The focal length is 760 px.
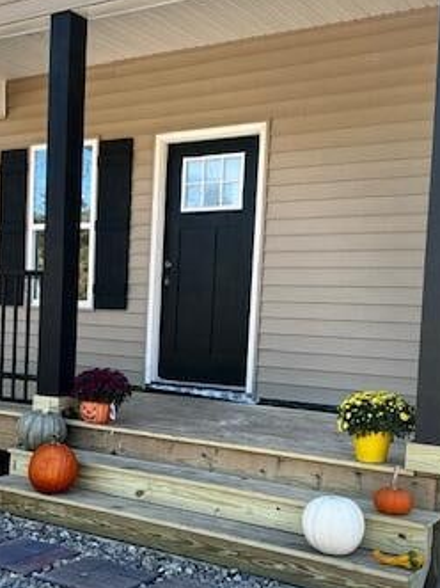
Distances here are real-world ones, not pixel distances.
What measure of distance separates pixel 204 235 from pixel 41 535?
2905 mm

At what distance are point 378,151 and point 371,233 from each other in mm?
534

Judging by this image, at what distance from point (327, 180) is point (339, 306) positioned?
87 cm

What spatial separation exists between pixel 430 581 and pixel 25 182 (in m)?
4.91

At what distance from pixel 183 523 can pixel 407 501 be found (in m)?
0.99

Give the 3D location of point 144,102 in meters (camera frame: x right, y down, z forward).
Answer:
(-0.61, -1.52, 6.19)

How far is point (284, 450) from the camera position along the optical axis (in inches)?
146

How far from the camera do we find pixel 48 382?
4.43 metres

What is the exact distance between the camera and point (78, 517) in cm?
372

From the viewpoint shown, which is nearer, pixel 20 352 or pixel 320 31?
pixel 320 31

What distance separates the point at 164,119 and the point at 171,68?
0.40 metres

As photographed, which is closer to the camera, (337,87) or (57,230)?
(57,230)

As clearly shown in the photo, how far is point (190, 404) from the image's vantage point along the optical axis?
5.28 m

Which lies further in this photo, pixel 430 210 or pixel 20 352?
pixel 20 352

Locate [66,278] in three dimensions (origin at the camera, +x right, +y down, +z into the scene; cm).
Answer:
(-90, -9, 441)

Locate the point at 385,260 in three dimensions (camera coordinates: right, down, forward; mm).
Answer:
(1081, -213, 5168)

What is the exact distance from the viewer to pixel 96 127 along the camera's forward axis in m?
6.39

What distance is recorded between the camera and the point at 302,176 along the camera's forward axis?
549 centimetres

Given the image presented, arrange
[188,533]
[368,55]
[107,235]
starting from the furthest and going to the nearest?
[107,235]
[368,55]
[188,533]

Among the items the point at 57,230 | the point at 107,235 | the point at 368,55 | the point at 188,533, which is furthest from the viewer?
the point at 107,235

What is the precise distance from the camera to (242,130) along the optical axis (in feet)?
19.0

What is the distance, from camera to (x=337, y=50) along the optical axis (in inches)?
213

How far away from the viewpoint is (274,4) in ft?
16.4
